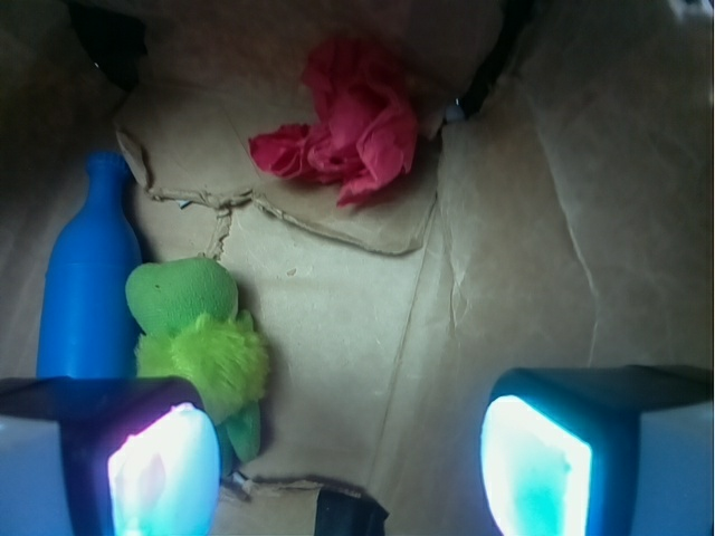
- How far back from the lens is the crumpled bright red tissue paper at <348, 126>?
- Approximately 12.5cm
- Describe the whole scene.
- The camera looks down past two glowing gripper fingers onto a worn, torn brown surface that looks like cardboard. A bottle and a fuzzy plush toy lie side by side on the left, and a crumpled piece of thin, paper-like material sits near the top. Some dark pieces, possibly tape, show at the edges.
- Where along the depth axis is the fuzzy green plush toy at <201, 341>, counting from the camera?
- Approximately 12.0cm
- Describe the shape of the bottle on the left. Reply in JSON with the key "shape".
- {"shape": "cylindrical body with sloping shoulders and a narrow neck"}
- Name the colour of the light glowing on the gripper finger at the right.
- Bright cyan, nearly white
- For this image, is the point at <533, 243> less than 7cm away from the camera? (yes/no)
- No
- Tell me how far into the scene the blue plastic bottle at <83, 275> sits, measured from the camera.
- Approximately 13.1cm
